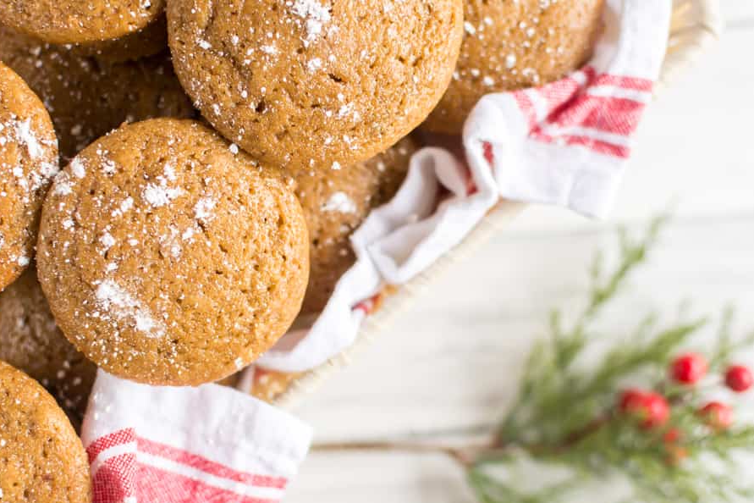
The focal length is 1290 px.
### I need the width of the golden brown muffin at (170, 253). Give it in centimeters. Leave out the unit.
7

